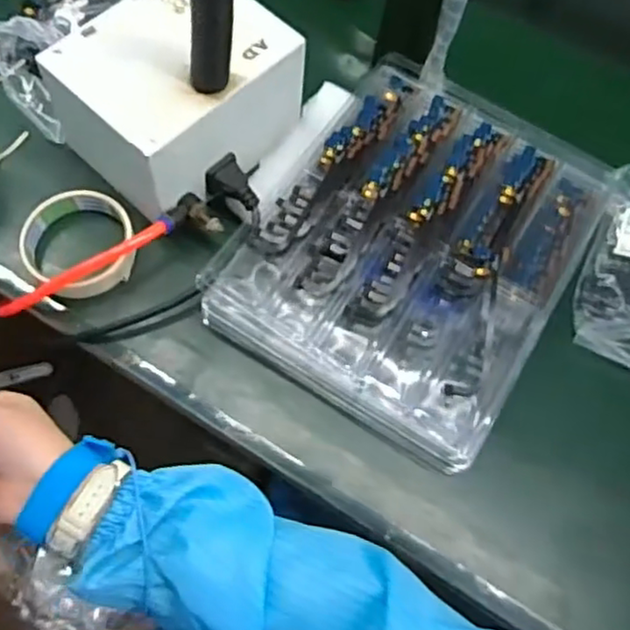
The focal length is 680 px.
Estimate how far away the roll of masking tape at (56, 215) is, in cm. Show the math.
Edge pixels: (19, 233), (134, 233)
Real size ≈ 9.3 cm
Apparent size = 134 − 19 = 115 px
Distance = focal length × real size / apparent size = 680 × 9.3 / 115 = 55.0 cm
